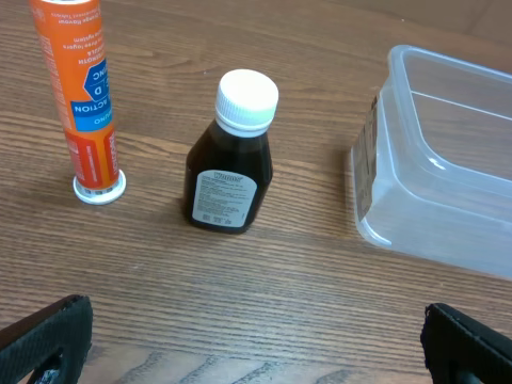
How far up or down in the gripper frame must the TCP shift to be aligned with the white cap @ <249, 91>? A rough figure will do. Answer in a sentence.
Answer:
In the gripper frame, the white cap @ <249, 91>'s up/down displacement from the approach line is 43 mm up.
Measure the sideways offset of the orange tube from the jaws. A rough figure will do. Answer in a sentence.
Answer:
Seen from the wrist camera, the orange tube is offset from the fingertips by 76 mm to the left.
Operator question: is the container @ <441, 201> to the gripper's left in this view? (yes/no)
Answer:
no
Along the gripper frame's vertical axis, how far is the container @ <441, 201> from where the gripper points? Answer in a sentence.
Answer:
The up/down move of the end effector in its own frame that lines it up with the container @ <441, 201> is 24 mm down.
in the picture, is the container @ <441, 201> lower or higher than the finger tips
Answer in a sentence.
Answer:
In the picture, the container @ <441, 201> appears higher than the finger tips.
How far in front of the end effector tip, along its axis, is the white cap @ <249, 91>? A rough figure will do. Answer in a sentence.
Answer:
The white cap @ <249, 91> lies ahead of the gripper tips, along the gripper axis, by 97 mm.
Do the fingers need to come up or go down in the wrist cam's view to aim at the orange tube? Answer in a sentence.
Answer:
In my own camera frame, to point at the orange tube I have to go up.
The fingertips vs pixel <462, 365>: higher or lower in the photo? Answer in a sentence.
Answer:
The fingertips are higher in the photo.
